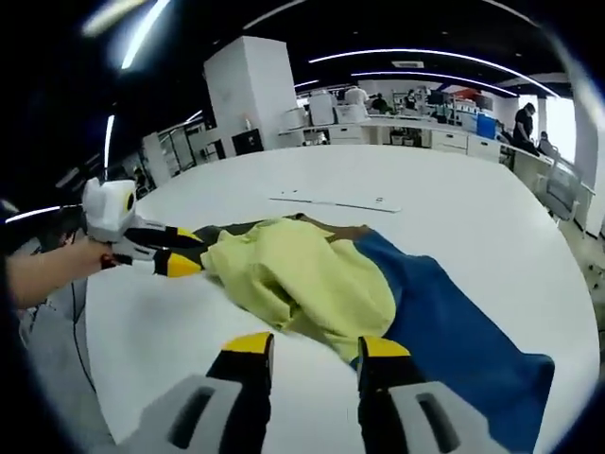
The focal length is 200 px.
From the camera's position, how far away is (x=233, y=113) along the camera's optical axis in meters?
2.31

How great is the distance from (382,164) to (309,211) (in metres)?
0.34

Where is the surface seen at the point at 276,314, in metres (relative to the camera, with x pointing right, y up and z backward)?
(-0.035, -0.071, -0.186)

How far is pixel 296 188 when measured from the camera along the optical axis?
48.3 cm

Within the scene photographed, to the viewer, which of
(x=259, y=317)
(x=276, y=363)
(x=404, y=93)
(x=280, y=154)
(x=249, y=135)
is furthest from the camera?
(x=404, y=93)

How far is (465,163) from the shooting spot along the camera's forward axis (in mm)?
524

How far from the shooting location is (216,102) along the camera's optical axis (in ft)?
7.54

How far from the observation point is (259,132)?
234.1 centimetres

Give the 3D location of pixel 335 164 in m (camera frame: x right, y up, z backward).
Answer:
(0.076, 0.257, -0.613)

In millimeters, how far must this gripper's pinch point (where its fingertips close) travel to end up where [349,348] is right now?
48

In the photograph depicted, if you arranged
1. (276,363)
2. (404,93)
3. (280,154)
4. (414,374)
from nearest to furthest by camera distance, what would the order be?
(414,374)
(276,363)
(280,154)
(404,93)

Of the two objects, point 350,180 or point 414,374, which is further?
point 350,180

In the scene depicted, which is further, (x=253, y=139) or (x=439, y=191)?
(x=253, y=139)

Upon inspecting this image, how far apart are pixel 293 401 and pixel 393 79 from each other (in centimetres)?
716.5

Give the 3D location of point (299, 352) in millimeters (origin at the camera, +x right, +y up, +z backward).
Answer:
(-11, -99, -162)

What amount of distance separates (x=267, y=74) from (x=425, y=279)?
3.18 meters

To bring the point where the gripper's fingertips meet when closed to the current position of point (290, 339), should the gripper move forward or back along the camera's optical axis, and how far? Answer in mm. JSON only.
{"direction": "forward", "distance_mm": 46}

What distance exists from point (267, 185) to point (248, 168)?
1.110 ft

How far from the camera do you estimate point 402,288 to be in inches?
7.57

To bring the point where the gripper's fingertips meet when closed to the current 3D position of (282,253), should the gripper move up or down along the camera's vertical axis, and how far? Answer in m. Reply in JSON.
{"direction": "up", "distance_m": 0.044}

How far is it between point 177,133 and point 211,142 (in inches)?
131.24

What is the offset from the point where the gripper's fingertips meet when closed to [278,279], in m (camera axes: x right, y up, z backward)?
(-0.042, 0.022, -0.052)

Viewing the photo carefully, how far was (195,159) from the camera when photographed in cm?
518.4

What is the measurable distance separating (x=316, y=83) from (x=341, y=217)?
6.60 meters

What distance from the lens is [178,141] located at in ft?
15.05

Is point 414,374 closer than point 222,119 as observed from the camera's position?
Yes

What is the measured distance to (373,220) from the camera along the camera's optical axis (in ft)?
1.03
